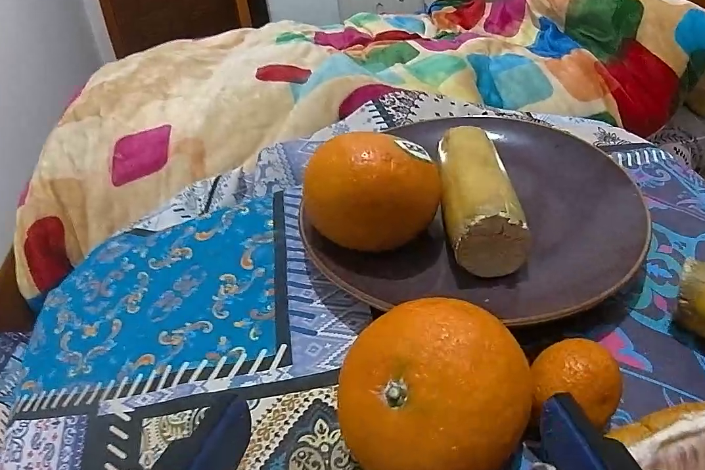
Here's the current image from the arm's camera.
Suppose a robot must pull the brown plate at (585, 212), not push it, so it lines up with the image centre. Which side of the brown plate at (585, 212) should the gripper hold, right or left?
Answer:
left
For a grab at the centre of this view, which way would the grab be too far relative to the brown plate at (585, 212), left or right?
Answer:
left
